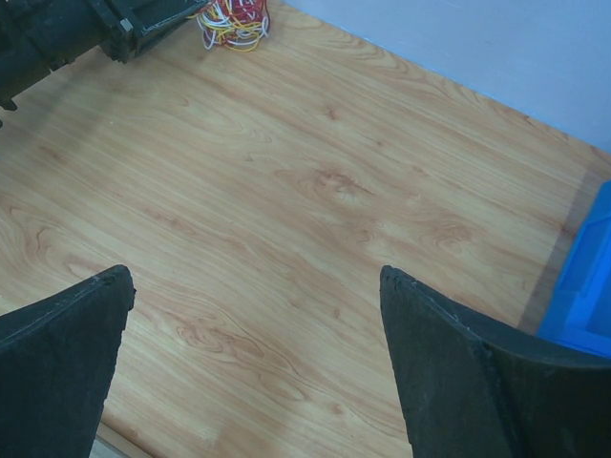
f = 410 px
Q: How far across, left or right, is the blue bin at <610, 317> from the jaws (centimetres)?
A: right: 31.1 cm
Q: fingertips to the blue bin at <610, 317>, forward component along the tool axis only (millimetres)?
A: 88 mm
